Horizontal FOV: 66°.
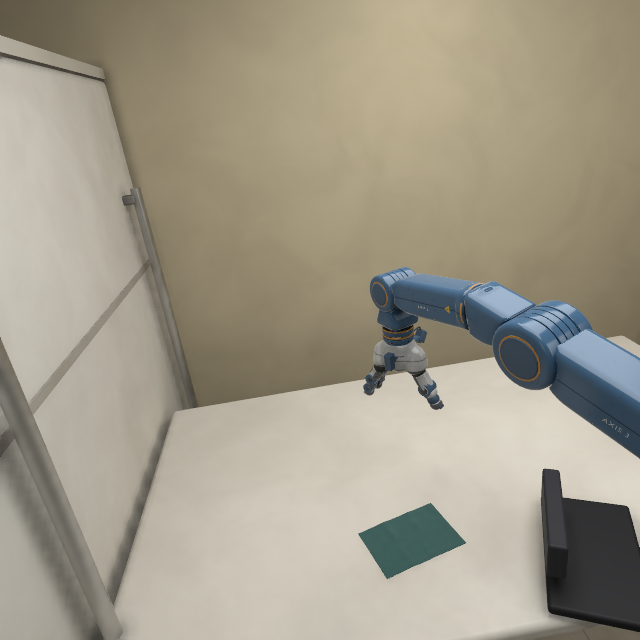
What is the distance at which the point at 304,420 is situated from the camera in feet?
5.30

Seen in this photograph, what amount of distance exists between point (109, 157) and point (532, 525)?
1603 millimetres

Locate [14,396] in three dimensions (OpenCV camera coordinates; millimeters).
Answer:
(-478, 120, 775)

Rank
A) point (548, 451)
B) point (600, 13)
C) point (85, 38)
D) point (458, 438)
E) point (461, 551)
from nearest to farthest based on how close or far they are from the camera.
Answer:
1. point (461, 551)
2. point (548, 451)
3. point (458, 438)
4. point (85, 38)
5. point (600, 13)

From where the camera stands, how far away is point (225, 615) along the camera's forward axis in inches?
39.70

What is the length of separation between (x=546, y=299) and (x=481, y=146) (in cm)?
73.9

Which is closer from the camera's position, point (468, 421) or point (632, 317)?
point (468, 421)

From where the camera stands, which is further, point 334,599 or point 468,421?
point 468,421

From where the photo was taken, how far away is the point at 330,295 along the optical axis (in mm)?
2059

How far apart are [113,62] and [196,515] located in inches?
58.07

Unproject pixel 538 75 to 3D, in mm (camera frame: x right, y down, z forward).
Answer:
(806, -901, 1825)

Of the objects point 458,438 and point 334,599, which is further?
point 458,438

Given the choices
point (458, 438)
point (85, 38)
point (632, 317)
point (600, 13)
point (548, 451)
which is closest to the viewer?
point (548, 451)

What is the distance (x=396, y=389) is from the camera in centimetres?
171.5

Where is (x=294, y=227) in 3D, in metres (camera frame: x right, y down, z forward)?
(-0.100, -0.362, 1.938)

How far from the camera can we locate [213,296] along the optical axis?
2.01m

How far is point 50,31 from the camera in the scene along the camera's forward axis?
1.62 m

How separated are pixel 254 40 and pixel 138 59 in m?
0.40

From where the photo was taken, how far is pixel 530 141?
191.1 centimetres

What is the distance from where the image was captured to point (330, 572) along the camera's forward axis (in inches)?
42.11

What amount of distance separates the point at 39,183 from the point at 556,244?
1892mm

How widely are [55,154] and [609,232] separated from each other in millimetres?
2062

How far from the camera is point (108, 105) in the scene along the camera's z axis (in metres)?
1.69
